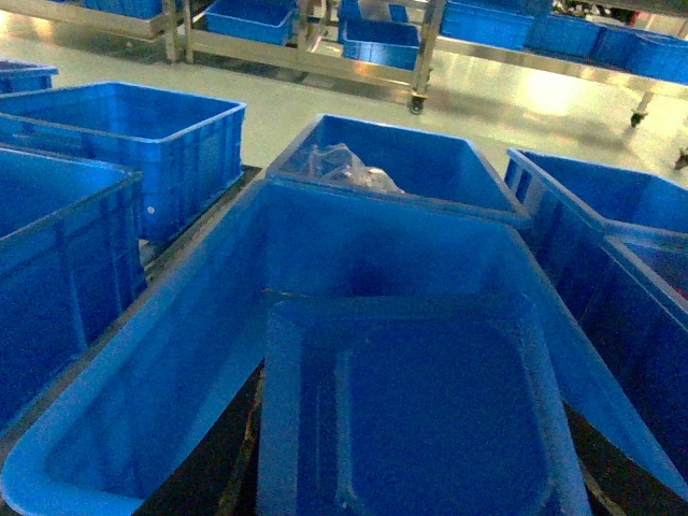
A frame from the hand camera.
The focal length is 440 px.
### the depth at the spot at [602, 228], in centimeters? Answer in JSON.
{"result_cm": 55.4}

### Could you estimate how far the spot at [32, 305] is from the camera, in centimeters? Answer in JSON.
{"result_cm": 36.5}

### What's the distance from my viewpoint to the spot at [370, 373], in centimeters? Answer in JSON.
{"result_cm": 6.4}

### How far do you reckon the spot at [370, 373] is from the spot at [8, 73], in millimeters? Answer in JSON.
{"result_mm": 1135}

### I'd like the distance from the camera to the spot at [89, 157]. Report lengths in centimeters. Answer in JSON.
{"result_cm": 60.1}

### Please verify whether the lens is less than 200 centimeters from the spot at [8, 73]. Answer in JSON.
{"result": true}

